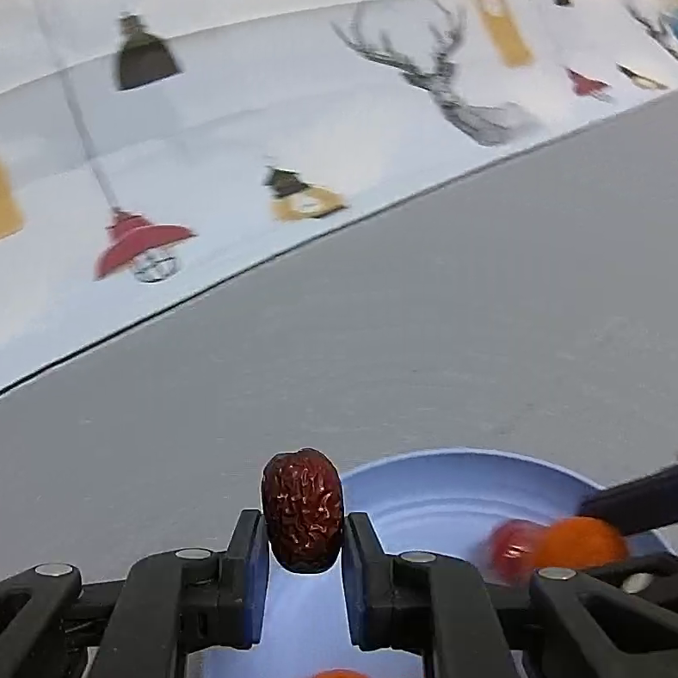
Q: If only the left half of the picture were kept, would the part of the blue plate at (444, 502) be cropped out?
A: yes
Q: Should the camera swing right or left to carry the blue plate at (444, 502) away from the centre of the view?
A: left
